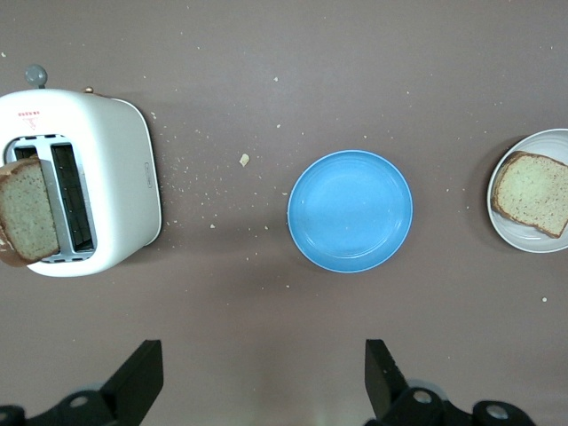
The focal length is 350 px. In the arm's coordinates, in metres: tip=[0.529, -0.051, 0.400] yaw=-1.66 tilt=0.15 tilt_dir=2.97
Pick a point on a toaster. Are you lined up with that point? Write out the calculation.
Toaster: at (90, 138)
Where the gripper would land: (283, 195)
Gap right in the image ≈ -0.214 m
Gap up in the image ≈ 0.097 m
Image right, in the arm's axes = (cos(yaw), sin(yaw)) = (cos(-1.66), sin(-1.66)) = (-0.089, -0.996)
Image up, in the arm's axes = (-sin(yaw), cos(yaw)) = (0.996, -0.089)
Move = gap right × image right + gap up × image up = -0.214 × (-0.089, -0.996) + 0.097 × (0.996, -0.089) = (0.116, 0.205) m
New position = tip + move = (0.529, -0.051) + (0.116, 0.205) = (0.645, 0.154) m
Distance to move = √(0.116² + 0.205²) = 0.236 m
Lined up (within 0.02 m)? 0.236 ≥ 0.02, so no
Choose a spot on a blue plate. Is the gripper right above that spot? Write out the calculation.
Blue plate: at (350, 204)
Where the gripper would land: (283, 195)
Gap right in the image ≈ 0.108 m
Gap up in the image ≈ -0.016 m
Image right, in the arm's axes = (cos(yaw), sin(yaw)) = (cos(-1.66), sin(-1.66)) = (-0.089, -0.996)
Image up, in the arm's axes = (-sin(yaw), cos(yaw)) = (0.996, -0.089)
Move = gap right × image right + gap up × image up = 0.108 × (-0.089, -0.996) + (-0.016) × (0.996, -0.089) = (-0.026, -0.106) m
New position = tip + move = (0.529, -0.051) + (-0.026, -0.106) = (0.503, -0.157) m
Distance to move = √((-0.026)² + (-0.106)²) = 0.109 m
Lined up (within 0.02 m)? 0.109 ≥ 0.02, so no
